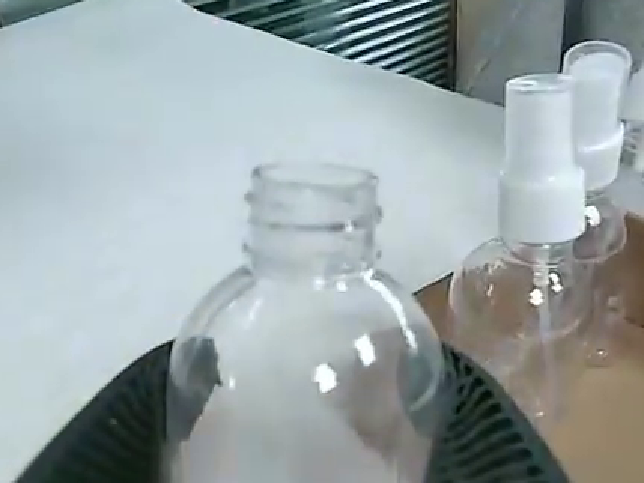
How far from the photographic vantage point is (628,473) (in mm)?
279

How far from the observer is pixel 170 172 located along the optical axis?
0.457 meters

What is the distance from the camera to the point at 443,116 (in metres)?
0.551

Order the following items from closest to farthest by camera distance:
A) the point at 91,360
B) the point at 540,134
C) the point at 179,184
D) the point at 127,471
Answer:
the point at 127,471
the point at 540,134
the point at 91,360
the point at 179,184

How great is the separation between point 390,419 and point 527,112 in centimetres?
12.0

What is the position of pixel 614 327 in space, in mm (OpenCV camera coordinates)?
(147, 43, 342)

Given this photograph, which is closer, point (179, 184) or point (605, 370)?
point (605, 370)

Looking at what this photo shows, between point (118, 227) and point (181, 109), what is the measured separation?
0.158 m

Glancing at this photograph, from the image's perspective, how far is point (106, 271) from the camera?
372 mm

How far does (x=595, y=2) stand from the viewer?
0.497 meters

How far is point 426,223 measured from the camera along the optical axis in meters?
0.434

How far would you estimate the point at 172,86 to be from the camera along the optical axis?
1.850ft

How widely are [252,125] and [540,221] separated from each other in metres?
0.340

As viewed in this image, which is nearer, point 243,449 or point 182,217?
point 243,449

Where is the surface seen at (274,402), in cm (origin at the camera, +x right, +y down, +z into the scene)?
(-0.7, 2.4, 10.2)

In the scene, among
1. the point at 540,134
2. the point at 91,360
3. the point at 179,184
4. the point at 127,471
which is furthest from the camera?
the point at 179,184

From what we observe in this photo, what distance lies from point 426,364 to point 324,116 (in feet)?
1.456

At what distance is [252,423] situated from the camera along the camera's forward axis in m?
0.102

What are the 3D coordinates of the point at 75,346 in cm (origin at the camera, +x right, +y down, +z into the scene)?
(-11.8, 5.1, 32.6)

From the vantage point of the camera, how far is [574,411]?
0.306m

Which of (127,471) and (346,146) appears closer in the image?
(127,471)

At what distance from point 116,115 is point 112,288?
200 millimetres

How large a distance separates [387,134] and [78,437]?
0.452m
